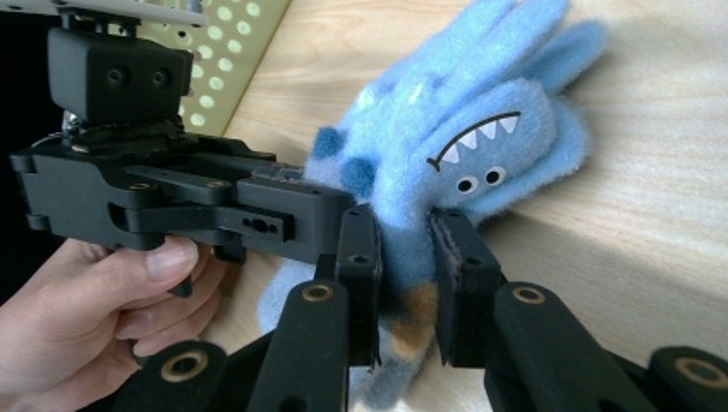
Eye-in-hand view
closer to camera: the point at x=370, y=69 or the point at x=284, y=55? The point at x=370, y=69
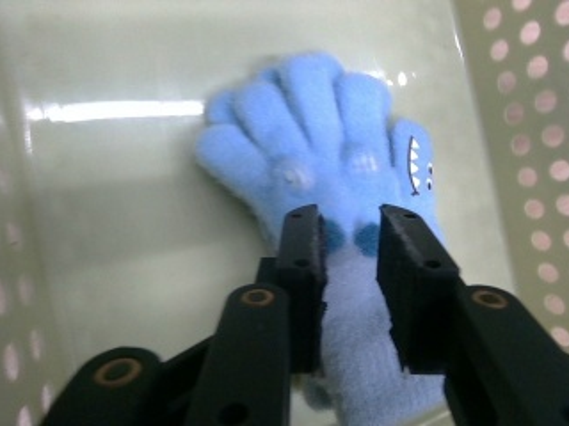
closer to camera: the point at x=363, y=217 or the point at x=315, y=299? The point at x=315, y=299
